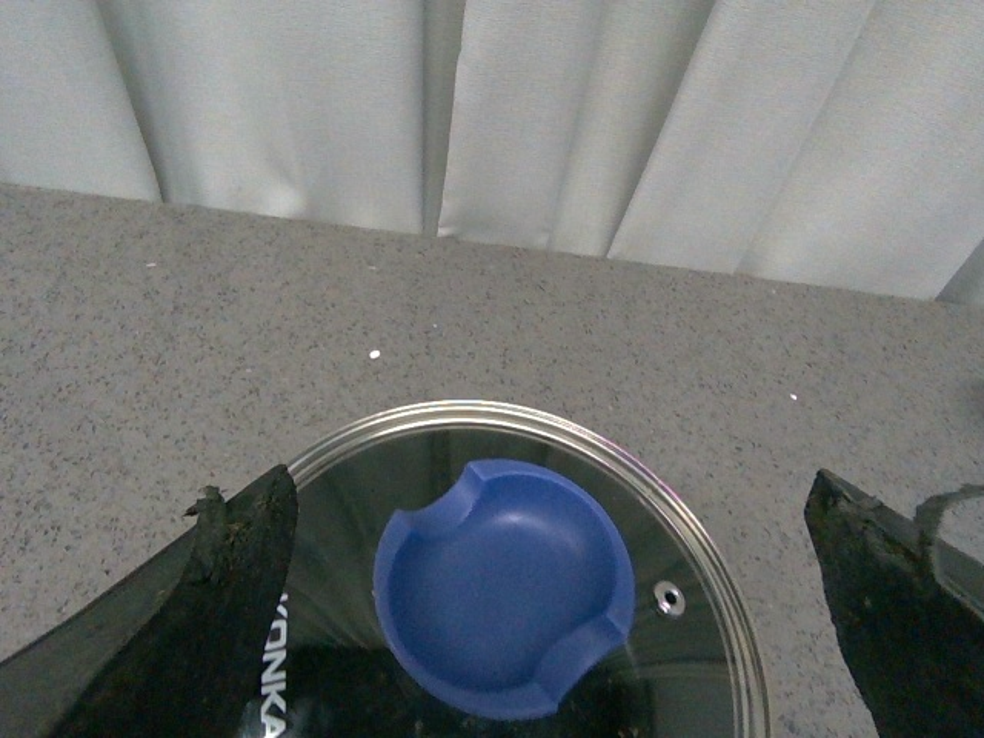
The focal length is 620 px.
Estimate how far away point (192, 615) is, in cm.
7.0
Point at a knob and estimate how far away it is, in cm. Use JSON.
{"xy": [506, 585], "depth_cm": 13.9}
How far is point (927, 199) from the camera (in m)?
0.40
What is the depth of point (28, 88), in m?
0.37
